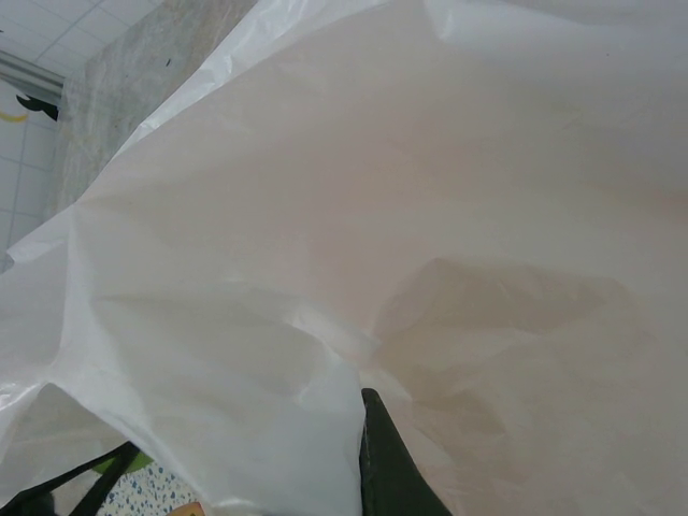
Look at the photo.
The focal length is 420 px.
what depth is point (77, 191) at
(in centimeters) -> 59.9 cm
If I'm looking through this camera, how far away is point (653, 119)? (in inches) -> 7.5 in
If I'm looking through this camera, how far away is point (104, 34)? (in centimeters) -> 61.5 cm
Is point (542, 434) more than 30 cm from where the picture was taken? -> no
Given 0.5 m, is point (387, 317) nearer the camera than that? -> yes
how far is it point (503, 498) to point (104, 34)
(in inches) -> 29.4 in
